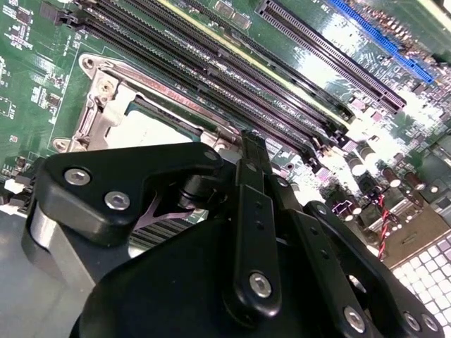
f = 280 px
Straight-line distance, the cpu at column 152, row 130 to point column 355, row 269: 0.117 metres.
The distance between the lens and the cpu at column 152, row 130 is 0.152 metres.
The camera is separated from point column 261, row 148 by 0.147 metres.
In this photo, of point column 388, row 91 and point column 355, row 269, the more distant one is point column 388, row 91.
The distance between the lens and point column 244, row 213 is 0.087 metres.
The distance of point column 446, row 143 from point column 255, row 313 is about 0.164 metres.
